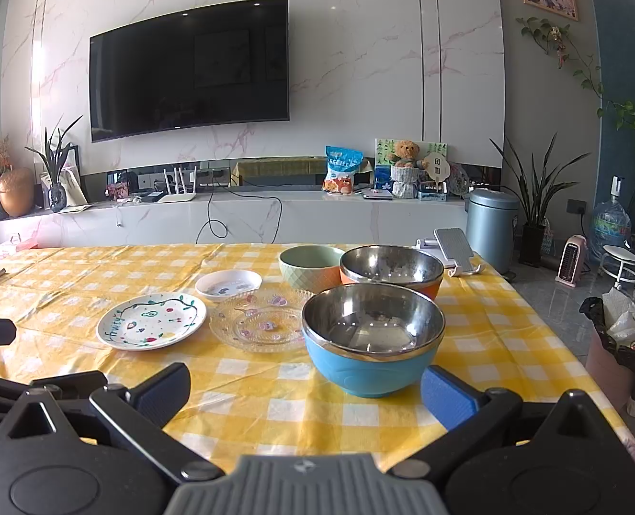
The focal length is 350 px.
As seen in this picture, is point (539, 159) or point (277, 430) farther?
point (539, 159)

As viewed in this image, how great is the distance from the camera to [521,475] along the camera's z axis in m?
0.047

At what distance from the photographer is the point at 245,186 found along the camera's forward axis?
1850mm

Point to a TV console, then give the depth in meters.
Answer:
(220, 214), 1.658 meters

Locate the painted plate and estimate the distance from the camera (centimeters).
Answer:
(151, 321), 39.9 centimeters

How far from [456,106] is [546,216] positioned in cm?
80.9

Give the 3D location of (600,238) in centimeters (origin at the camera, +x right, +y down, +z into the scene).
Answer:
(166.4, -14.2, 162.7)

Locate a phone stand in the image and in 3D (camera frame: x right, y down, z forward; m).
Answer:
[454, 256], at (0.225, -0.004, 0.560)

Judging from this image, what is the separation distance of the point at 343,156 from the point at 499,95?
942 mm

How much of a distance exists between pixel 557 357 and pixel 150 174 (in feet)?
6.706

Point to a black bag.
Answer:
(619, 356)

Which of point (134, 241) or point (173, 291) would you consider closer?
point (173, 291)

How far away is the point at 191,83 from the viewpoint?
159.5 cm

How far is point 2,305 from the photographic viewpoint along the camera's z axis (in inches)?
16.89

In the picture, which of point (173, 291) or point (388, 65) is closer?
point (173, 291)

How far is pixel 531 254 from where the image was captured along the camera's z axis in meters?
1.662

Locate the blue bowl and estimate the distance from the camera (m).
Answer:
(373, 337), 0.310 m

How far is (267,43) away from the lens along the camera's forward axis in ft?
4.973

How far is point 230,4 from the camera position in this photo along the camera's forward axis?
143.6cm

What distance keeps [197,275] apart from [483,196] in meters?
1.280

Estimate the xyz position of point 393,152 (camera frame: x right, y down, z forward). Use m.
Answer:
(0.385, -0.533, 1.734)

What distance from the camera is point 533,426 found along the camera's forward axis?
74 millimetres
